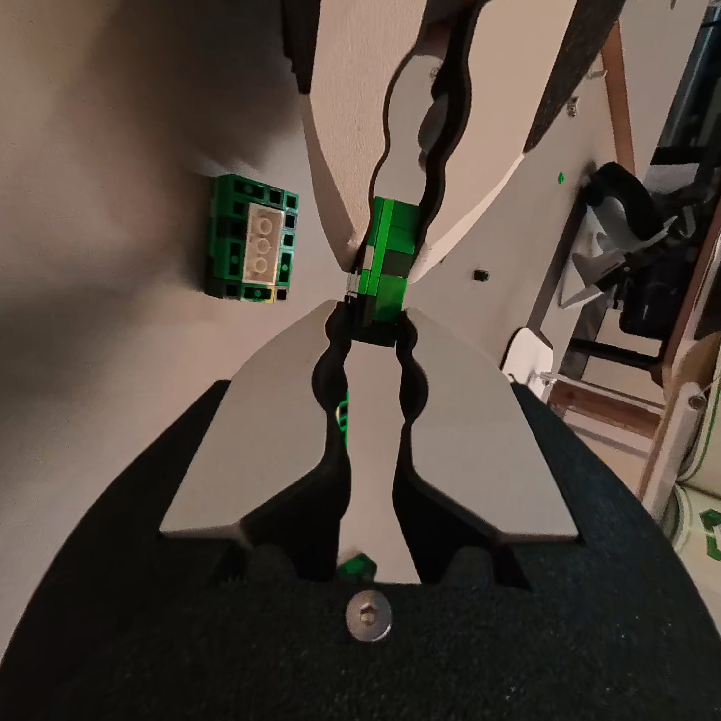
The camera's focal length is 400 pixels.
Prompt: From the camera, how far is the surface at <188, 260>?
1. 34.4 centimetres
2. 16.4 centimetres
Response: 2.

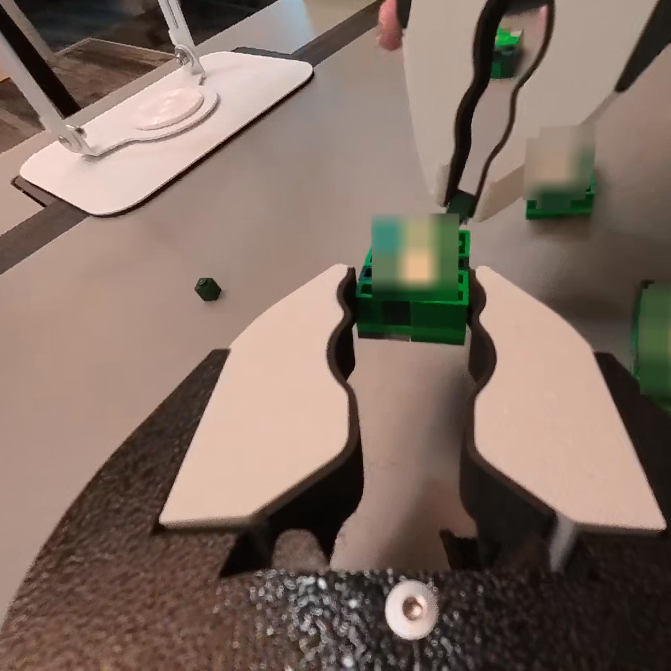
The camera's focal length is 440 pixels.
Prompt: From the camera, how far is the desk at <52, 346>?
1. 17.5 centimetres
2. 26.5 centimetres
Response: 2.

